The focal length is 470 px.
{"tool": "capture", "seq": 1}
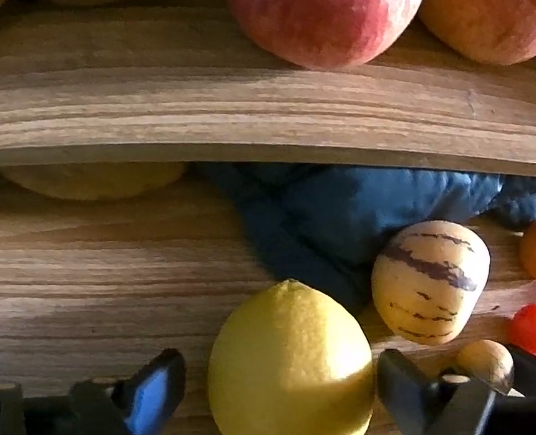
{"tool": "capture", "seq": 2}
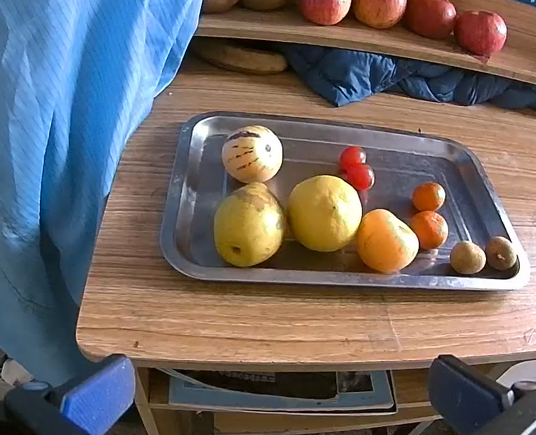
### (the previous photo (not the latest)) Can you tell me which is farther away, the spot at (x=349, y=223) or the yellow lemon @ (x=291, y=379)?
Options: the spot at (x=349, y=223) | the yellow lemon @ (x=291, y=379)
the spot at (x=349, y=223)

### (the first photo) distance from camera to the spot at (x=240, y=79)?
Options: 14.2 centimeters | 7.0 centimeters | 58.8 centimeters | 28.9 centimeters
14.2 centimeters

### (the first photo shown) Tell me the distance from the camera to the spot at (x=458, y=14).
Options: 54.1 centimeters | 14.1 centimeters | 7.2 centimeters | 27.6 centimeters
14.1 centimeters

